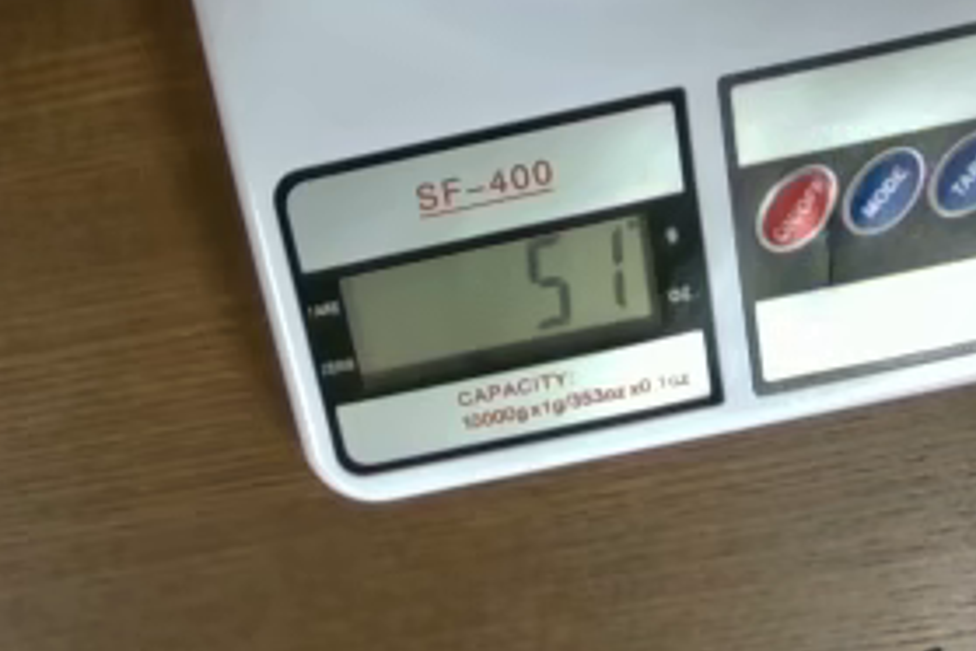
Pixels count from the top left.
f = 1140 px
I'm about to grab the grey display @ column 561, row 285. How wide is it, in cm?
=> 1.8
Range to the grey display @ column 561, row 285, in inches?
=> 7.6
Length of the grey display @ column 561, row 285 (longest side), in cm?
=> 5.1
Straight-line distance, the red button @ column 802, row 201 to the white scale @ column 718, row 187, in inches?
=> 0.6
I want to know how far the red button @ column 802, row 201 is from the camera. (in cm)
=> 18.8
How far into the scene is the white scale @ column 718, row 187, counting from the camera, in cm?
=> 18.8
